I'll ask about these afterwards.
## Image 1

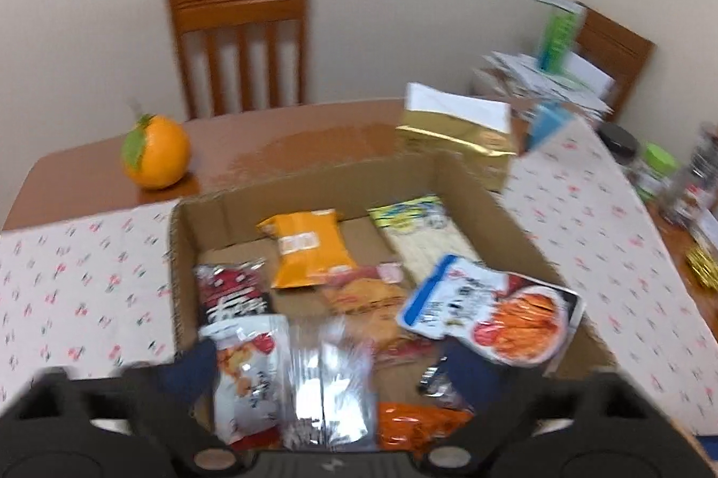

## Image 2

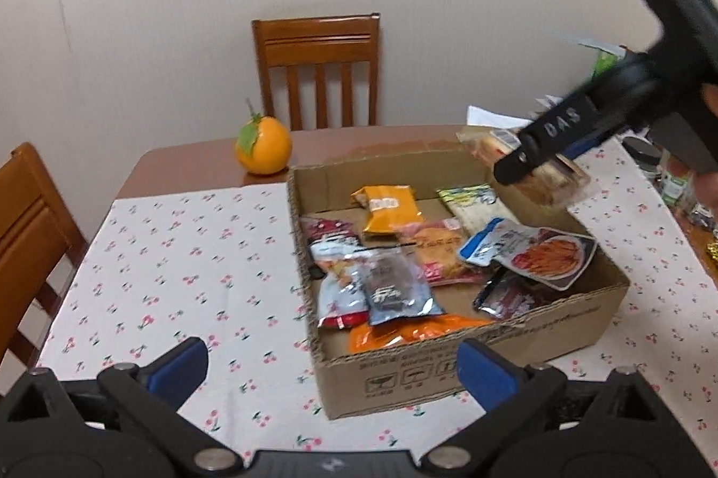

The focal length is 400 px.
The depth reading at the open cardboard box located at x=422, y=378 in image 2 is 25 cm.
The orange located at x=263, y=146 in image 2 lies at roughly 50 cm from the camera.
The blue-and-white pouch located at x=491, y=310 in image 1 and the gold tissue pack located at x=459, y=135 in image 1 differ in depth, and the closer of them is the blue-and-white pouch.
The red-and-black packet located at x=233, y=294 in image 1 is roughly 5 cm across.
